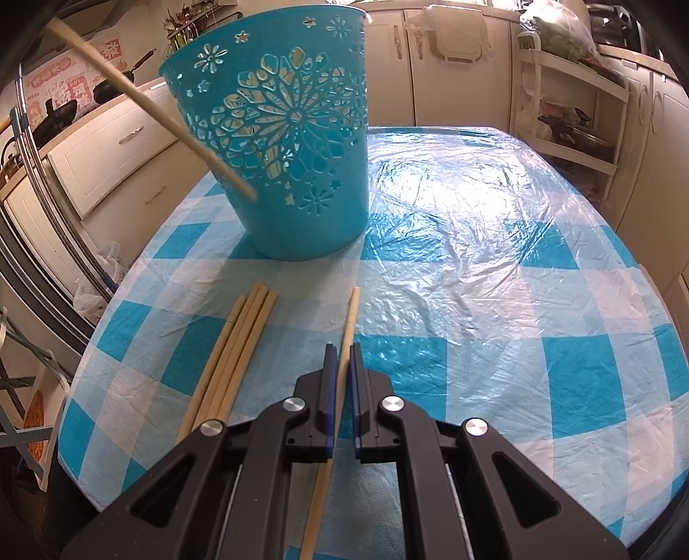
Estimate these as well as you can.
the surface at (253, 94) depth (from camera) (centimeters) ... 9.4
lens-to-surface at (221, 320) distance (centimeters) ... 16.0
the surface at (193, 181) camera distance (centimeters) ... 117.2
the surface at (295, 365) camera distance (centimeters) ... 13.2
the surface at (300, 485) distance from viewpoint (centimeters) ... 9.0
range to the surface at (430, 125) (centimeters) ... 81.5
